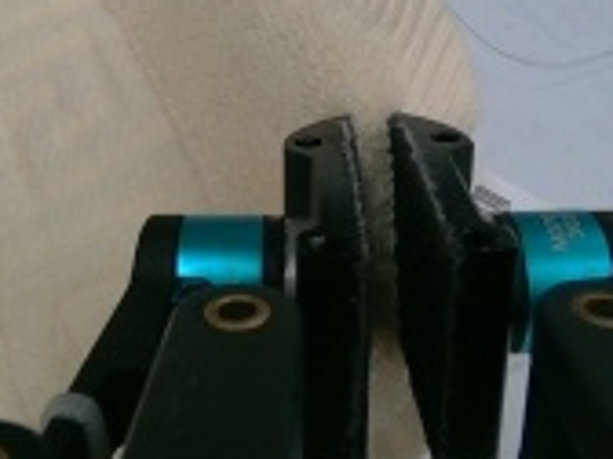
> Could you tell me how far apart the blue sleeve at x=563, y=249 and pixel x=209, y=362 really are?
4.0 cm.
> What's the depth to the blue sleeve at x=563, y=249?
8.2 cm.
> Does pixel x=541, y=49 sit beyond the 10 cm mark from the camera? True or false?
True.
